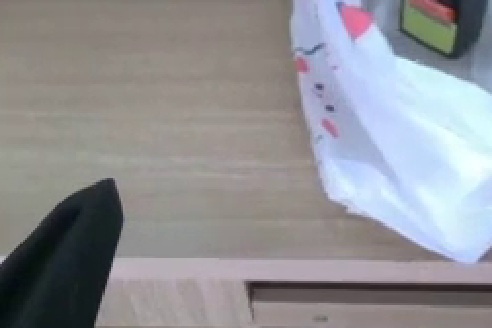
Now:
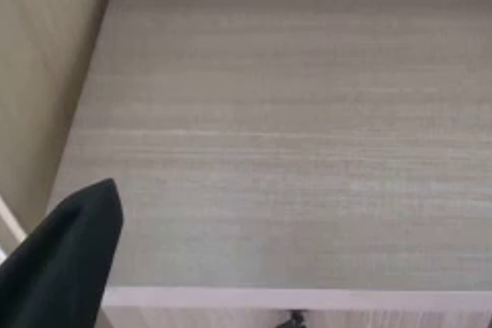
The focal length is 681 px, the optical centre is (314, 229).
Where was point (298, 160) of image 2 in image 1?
[54, 137]
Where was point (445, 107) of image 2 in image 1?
[209, 85]
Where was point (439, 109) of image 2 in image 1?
[203, 87]
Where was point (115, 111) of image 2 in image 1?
out of view
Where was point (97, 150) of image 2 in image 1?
out of view
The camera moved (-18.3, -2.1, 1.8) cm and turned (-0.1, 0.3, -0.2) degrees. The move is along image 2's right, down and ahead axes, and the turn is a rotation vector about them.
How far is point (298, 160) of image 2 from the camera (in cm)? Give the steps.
In image 1: (54, 137)
Lens distortion: small
Corrected for the turn = (54, 137) rotated by (0.1, -0.3, 0.2) degrees = (50, 135)
Disparity in x = 50 - 298 = -248 px
Pixels from centre = 50 - 314 = -264 px
Depth = (focal length * move right - pixels from centre * move ahead) / disparity = (681 * (-18.3) - (-264) * 1.8) / (-248) = (-12462.3 - (-475.2)) / (-248) = -11987.1 / (-248) = 48.3 cm
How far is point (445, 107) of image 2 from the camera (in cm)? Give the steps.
In image 1: (209, 85)
Lens distortion: small
Corrected for the turn = (209, 85) rotated by (0.1, -0.3, 0.2) degrees = (206, 83)
Disparity in x = 206 - 445 = -239 px
Pixels from centre = 206 - 314 = -108 px
Depth = (focal length * move right - pixels from centre * move ahead) / disparity = (681 * (-18.3) - (-108) * 1.8) / (-239) = (-12462.3 - (-194.4)) / (-239) = -12267.9 / (-239) = 51.3 cm
